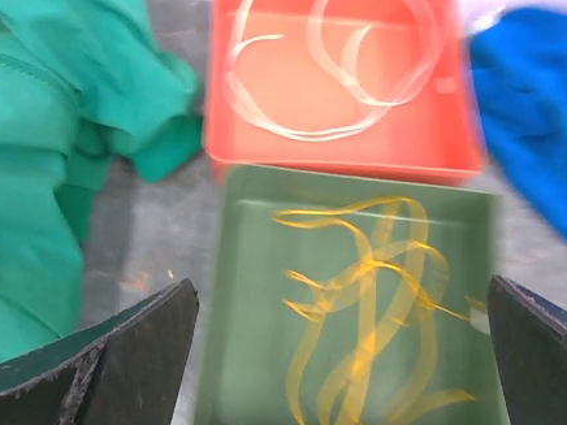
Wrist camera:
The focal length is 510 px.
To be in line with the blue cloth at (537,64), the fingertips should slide 183 millimeters to the right.
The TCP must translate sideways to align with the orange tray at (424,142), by 72 millimeters to the right.
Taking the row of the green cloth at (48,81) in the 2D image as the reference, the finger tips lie below it.
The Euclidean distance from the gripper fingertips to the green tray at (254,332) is 241 millimeters.
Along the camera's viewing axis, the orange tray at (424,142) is 456 millimeters out.
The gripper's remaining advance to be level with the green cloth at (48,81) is 173 millimeters.
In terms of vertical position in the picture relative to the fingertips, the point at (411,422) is further down.
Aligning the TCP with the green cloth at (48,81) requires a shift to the left.
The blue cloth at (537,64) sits 481 millimeters from the camera.
